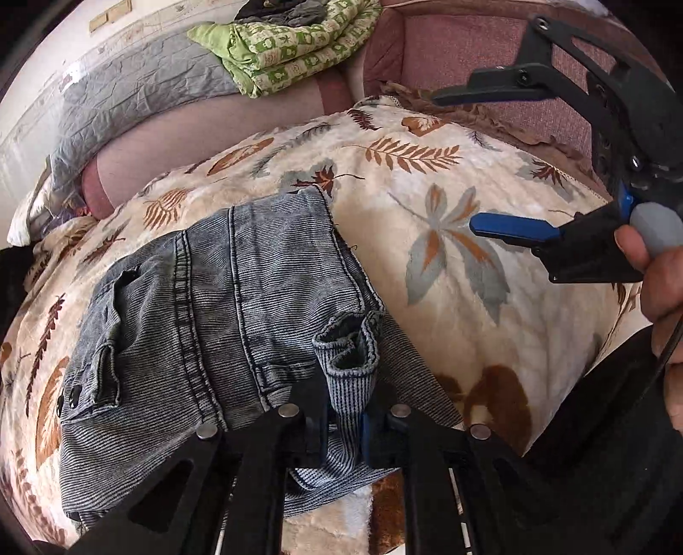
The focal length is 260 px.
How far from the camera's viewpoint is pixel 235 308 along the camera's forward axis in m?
0.132

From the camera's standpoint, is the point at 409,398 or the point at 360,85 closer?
the point at 409,398

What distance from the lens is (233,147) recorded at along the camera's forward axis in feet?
1.641

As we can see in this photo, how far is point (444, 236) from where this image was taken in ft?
0.642

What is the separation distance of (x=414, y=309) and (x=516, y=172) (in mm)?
278

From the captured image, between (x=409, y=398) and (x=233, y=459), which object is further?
(x=409, y=398)

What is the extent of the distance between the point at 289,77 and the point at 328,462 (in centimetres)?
66.8

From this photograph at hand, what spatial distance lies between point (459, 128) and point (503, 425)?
1.633ft

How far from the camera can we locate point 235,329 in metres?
0.126

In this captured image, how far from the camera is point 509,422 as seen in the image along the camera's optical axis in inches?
4.32

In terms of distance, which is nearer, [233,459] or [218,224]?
[233,459]

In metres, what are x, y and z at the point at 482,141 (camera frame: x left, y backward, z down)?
(-0.243, -0.344, -0.259)

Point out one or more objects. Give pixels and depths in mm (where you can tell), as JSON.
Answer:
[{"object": "grey quilted pillow", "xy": [141, 94]}, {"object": "grey-blue denim pants", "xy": [222, 308], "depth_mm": 132}, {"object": "leaf-patterned blanket", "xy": [470, 325], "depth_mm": 144}]

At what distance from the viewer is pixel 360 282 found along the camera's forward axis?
143 millimetres

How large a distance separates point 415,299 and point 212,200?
256 mm

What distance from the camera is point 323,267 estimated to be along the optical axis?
5.81 inches

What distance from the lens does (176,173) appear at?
446mm

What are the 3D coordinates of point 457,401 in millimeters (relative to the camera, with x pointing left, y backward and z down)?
(-61, -118, 56)
